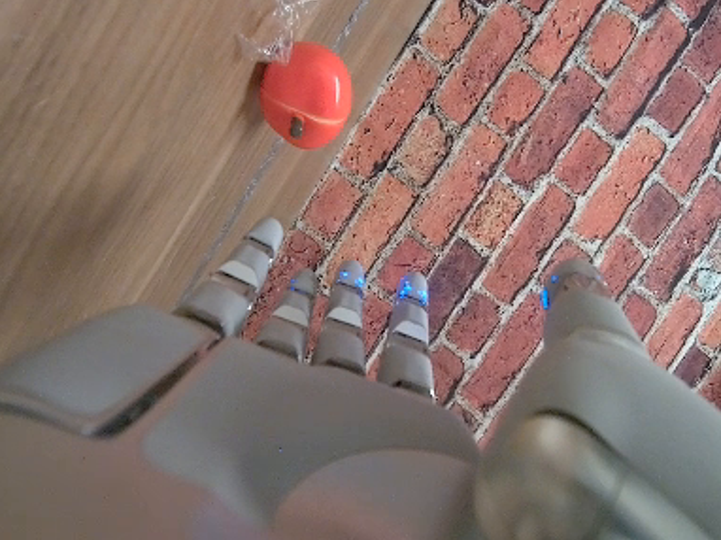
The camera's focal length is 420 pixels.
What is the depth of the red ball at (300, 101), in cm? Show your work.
Actual size ≈ 5.6 cm
Opposite edges: (274, 128), (342, 60)
Size in pixels = √((342 - 274)² + (128 - 60)²) = 96 px
Distance = focal length × actual size / size in pixels = 420 × 5.6 / 96 = 24.5 cm
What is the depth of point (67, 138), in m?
0.15
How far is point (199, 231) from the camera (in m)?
0.31
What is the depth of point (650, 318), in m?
0.67
